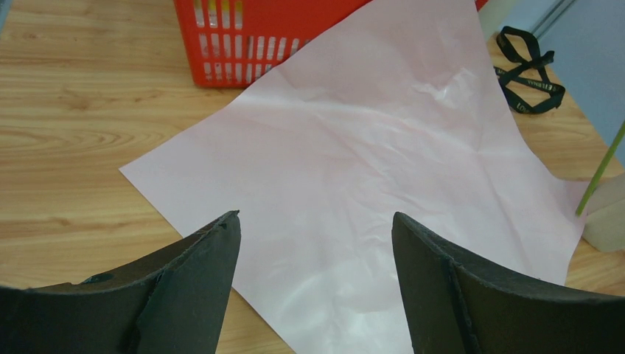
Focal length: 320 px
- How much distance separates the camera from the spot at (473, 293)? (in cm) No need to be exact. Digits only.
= 7
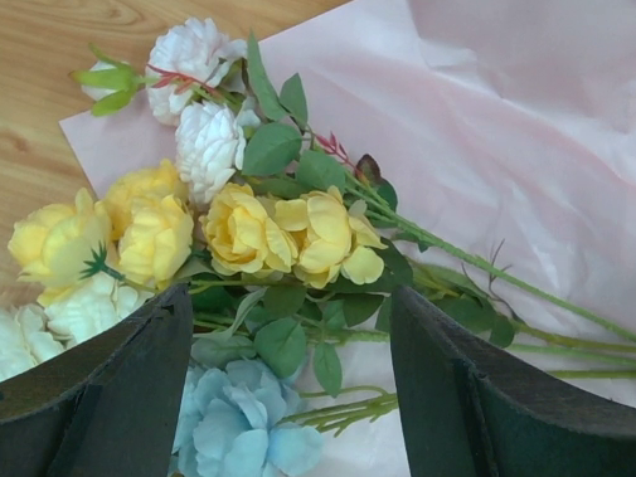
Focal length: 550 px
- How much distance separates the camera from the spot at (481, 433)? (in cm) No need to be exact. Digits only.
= 8
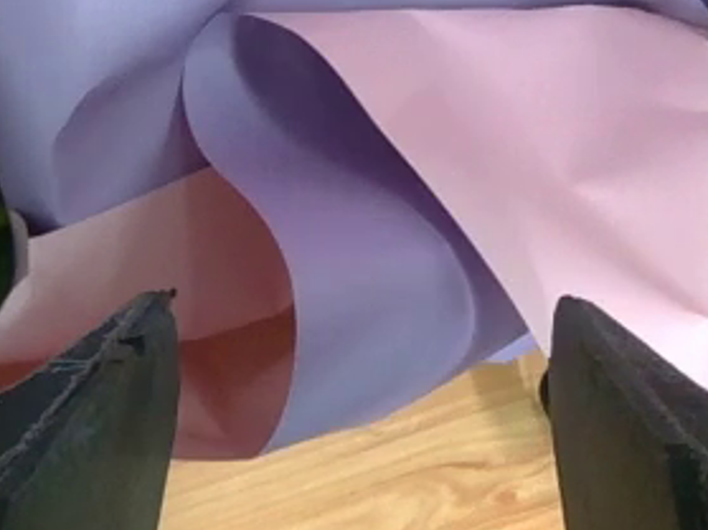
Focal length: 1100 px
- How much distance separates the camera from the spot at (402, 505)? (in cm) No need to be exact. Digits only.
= 29
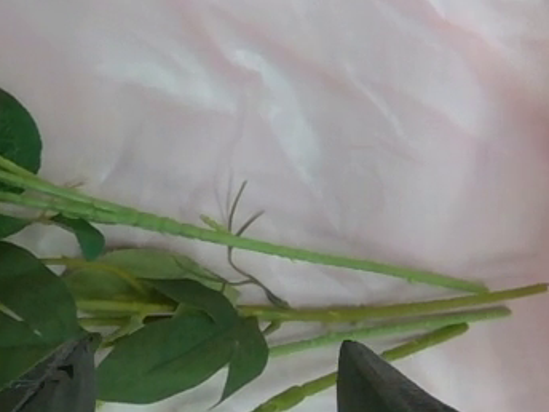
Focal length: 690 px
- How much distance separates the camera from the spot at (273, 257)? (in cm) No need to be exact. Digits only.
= 31
